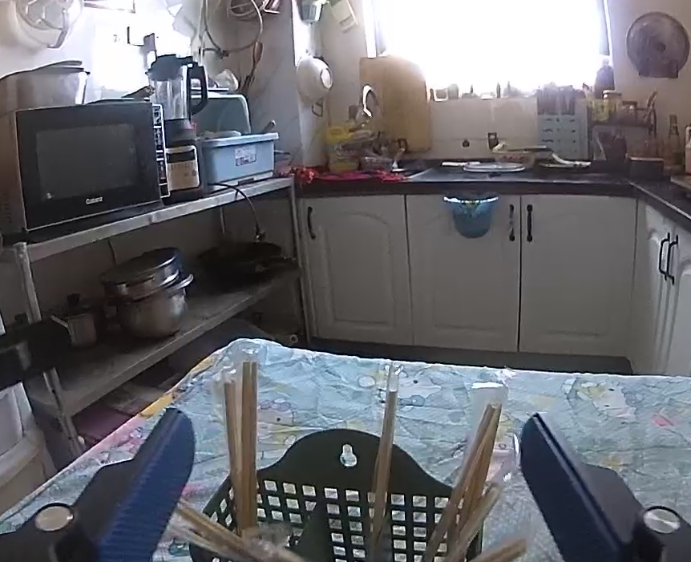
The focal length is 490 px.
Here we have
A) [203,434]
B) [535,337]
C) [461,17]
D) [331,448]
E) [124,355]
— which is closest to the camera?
[331,448]

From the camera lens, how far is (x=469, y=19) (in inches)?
80.02

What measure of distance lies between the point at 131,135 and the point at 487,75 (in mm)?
1642

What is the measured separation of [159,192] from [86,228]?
239mm

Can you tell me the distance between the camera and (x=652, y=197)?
114.9 centimetres

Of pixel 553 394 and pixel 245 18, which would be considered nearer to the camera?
pixel 553 394

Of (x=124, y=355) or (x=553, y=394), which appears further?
(x=124, y=355)

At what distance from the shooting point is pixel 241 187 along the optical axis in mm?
1642

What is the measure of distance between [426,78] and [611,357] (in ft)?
4.83

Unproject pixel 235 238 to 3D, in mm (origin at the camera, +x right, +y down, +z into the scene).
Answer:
(-463, -179, 2032)

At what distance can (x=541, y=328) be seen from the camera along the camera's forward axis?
1.69 m

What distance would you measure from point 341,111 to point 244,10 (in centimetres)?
67.6

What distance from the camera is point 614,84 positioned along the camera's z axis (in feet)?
5.83

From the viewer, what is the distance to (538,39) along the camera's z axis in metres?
1.94

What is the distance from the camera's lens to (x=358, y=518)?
31.0 cm

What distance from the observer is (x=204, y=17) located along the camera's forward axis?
5.943 feet

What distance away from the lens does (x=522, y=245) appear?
162.3 cm

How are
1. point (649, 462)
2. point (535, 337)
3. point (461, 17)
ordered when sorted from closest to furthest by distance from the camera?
point (649, 462) → point (535, 337) → point (461, 17)

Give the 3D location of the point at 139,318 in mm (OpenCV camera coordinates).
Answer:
(-554, 99, 1239)

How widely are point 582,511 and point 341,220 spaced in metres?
1.79

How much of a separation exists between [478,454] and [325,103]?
2.22 meters

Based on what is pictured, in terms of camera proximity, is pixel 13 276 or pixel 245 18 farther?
pixel 245 18

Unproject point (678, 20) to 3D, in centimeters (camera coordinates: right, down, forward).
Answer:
(143.8, -114.9, 155.5)
